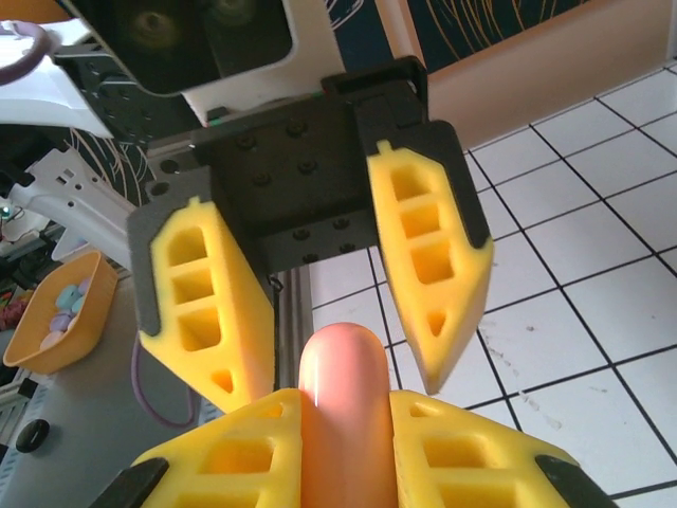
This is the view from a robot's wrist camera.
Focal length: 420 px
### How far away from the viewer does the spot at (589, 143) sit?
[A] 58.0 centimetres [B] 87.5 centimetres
[A] 58.0 centimetres

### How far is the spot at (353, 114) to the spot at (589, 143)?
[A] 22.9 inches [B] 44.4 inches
[A] 22.9 inches

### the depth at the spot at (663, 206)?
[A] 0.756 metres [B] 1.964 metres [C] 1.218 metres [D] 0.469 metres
[D] 0.469 metres

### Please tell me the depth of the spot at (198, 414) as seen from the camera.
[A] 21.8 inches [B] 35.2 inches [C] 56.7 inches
[A] 21.8 inches

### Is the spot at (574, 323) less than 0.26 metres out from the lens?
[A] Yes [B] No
[B] No

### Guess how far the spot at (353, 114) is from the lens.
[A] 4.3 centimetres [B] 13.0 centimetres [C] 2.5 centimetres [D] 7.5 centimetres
[B] 13.0 centimetres

